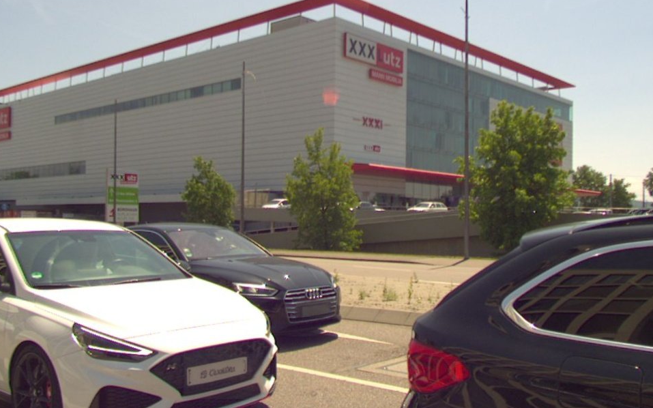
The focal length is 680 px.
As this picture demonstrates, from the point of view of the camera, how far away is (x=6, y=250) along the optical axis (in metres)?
5.01

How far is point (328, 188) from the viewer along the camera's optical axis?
137 ft

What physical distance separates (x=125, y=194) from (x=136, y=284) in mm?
53063

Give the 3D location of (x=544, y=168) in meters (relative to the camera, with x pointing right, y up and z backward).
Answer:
(10.60, 1.71, -33.67)

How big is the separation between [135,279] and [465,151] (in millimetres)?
27039

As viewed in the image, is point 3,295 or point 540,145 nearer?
point 3,295

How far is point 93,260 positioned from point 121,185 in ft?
169

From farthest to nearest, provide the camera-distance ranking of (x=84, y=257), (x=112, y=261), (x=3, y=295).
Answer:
(x=112, y=261)
(x=84, y=257)
(x=3, y=295)

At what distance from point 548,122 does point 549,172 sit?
2.73 m

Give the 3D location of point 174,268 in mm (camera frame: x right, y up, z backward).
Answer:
(-1334, -548, -5900)

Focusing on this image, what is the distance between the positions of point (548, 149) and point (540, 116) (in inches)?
99.5

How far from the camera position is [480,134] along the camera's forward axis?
113ft

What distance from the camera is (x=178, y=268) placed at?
5.93m

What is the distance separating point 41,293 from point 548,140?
32021 mm

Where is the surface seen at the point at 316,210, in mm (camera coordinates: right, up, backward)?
(-606, -371, -42064)

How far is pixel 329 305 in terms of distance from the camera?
7943mm

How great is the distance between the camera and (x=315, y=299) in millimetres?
7721

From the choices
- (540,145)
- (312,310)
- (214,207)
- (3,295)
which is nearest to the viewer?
(3,295)

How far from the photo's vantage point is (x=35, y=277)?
494 centimetres

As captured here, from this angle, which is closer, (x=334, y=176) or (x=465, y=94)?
(x=465, y=94)

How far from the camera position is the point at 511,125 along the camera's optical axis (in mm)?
33785

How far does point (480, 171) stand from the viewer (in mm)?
35613

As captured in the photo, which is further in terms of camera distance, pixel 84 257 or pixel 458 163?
pixel 458 163
